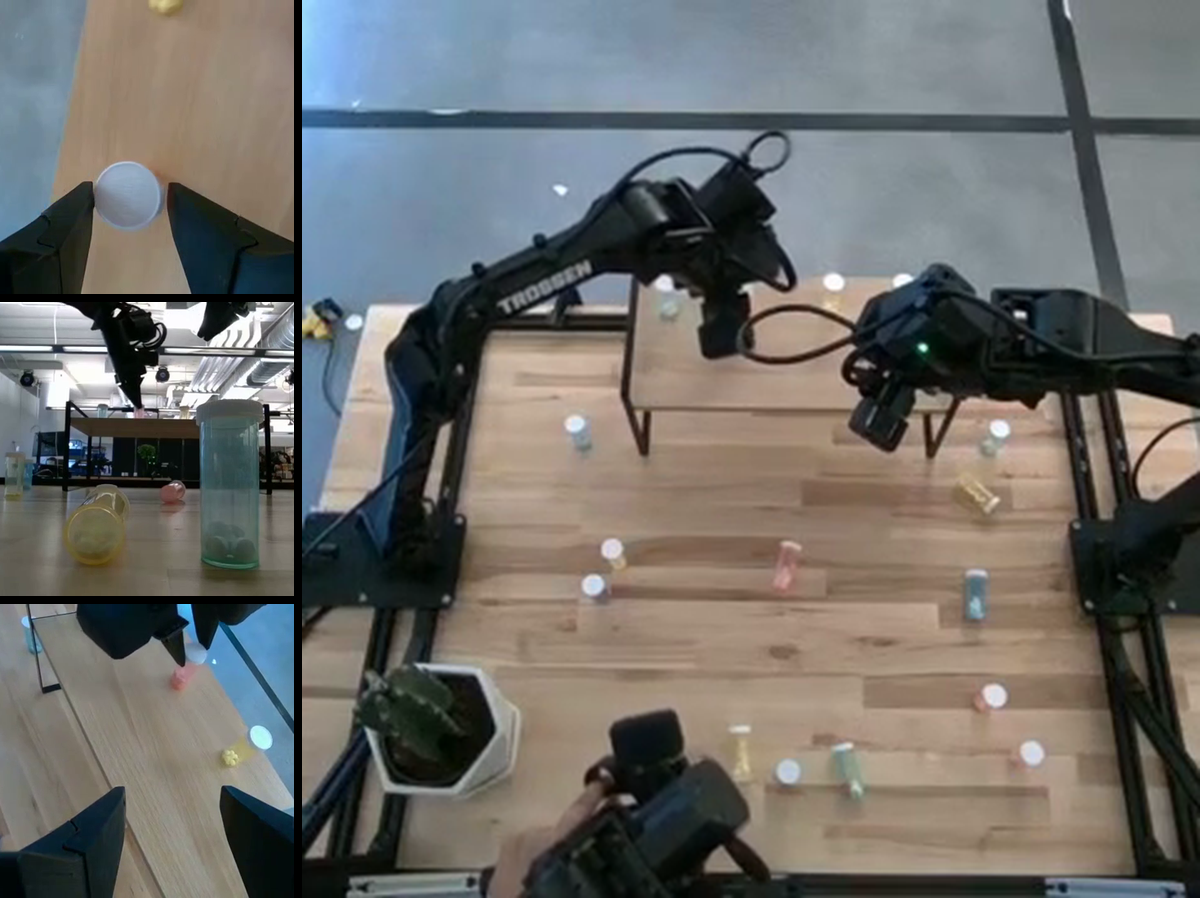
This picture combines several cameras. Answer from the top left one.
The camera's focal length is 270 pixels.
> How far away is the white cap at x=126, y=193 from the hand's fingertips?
0.5 inches from the fingertips.
